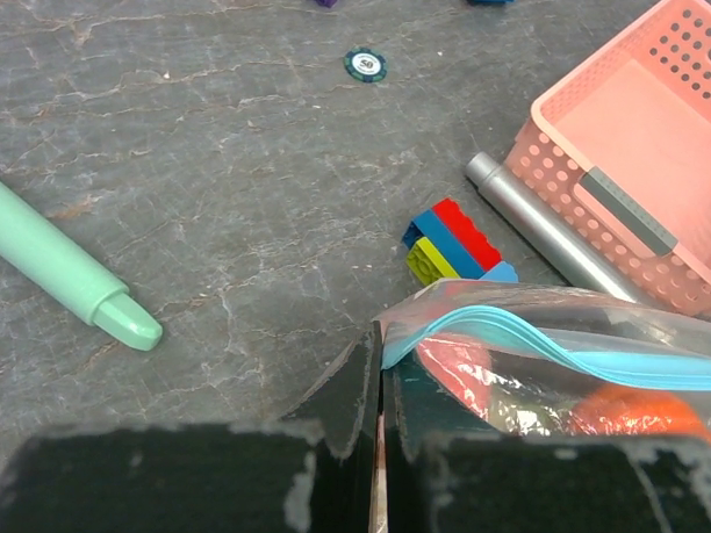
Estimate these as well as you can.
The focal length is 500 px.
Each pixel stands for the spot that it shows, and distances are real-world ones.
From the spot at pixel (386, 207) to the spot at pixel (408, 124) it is nine centimetres.
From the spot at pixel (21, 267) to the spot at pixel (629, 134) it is fifty-three centimetres.
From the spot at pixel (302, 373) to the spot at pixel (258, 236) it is eleven centimetres.
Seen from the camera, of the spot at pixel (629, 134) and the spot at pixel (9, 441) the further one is the spot at pixel (629, 134).
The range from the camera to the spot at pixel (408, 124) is forty-five centimetres.
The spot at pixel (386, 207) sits forty centimetres from the camera.
